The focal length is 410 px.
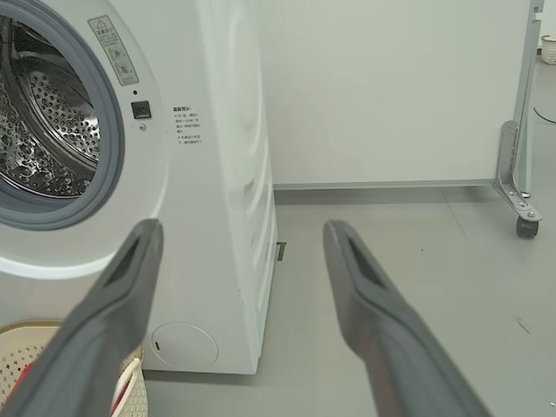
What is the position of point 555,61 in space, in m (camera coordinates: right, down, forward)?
(1.692, -0.901, 2.771)

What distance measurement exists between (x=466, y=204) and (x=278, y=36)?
67.8 centimetres

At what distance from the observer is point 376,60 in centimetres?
103.9

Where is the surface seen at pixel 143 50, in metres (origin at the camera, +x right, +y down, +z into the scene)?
(-0.147, -0.172, 0.441)

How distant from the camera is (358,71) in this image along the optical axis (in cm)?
105.4

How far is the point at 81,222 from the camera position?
568mm

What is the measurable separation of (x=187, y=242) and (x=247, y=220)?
127 mm

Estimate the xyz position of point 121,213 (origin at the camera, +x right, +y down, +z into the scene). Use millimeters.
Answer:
(-221, 6, 556)

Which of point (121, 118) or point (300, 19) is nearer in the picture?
point (121, 118)

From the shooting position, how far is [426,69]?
1041 millimetres

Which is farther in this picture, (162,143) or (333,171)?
(333,171)

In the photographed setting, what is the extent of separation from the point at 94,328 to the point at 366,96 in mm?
1080

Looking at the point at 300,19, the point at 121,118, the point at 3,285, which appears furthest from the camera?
the point at 300,19

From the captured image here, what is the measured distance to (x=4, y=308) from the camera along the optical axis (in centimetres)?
63.1

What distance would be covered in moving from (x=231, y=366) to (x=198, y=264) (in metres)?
0.208

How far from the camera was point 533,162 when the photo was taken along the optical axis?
142.9cm

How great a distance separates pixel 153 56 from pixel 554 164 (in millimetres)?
1385

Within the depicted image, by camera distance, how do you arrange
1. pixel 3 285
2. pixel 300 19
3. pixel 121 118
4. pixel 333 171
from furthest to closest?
pixel 333 171 → pixel 300 19 → pixel 3 285 → pixel 121 118

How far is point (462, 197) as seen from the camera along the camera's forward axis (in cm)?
123.5

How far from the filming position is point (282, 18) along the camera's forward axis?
101.3 centimetres

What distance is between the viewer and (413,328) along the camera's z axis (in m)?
0.080

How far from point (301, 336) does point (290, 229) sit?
401mm

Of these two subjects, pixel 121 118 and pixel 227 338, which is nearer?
pixel 121 118
